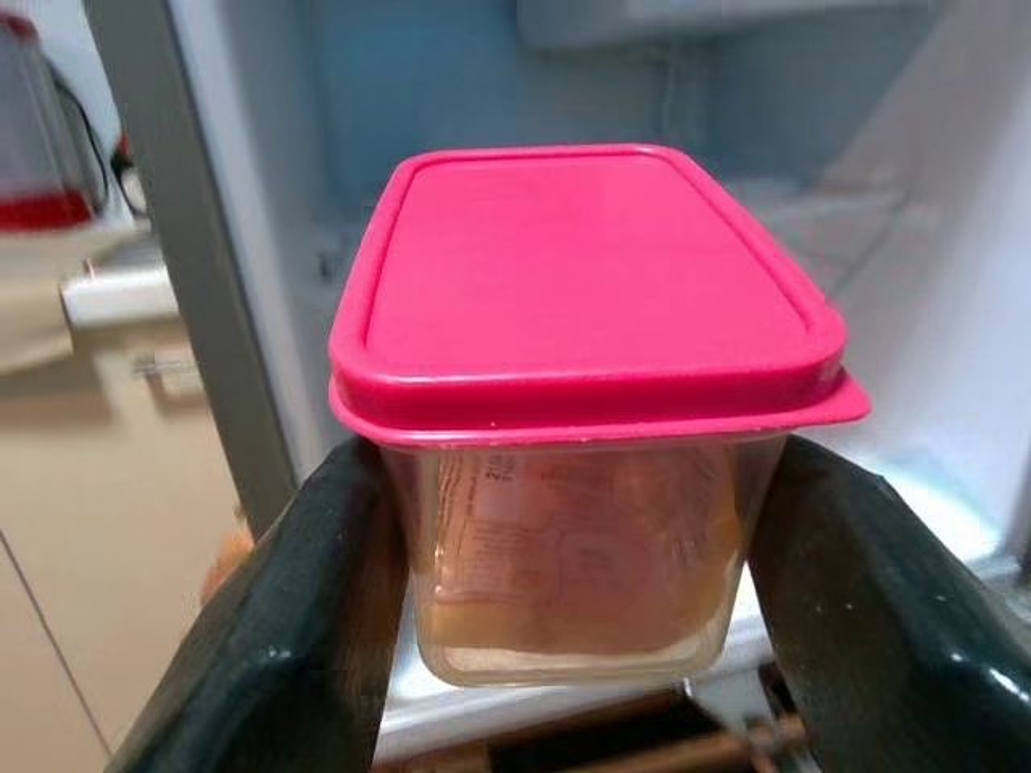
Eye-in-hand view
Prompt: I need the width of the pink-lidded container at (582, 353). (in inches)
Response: 2.3

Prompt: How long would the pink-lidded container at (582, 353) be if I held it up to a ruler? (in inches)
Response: 4.1

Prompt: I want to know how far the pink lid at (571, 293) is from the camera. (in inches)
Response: 3.4

